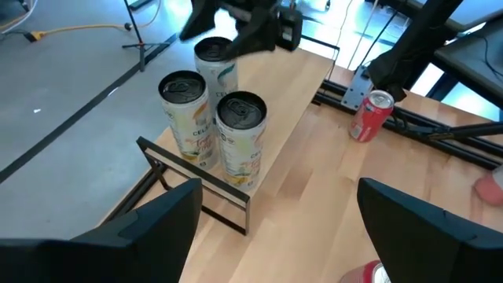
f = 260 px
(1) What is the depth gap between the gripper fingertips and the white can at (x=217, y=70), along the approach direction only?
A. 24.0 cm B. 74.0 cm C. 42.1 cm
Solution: A
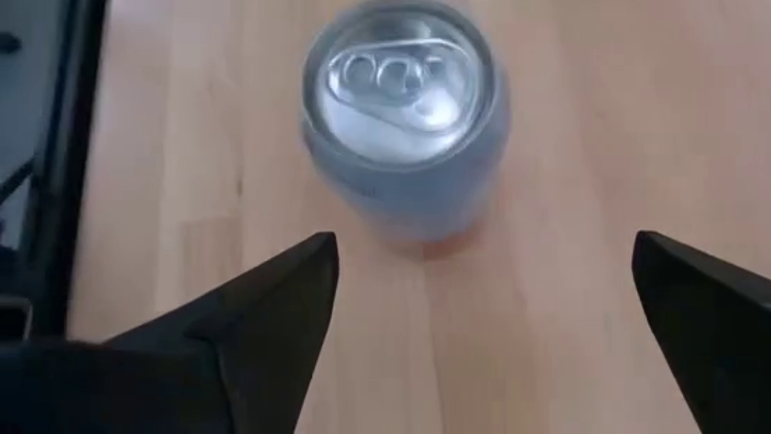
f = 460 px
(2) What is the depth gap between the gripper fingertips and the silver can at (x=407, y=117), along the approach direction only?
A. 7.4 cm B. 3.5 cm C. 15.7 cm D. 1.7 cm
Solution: B
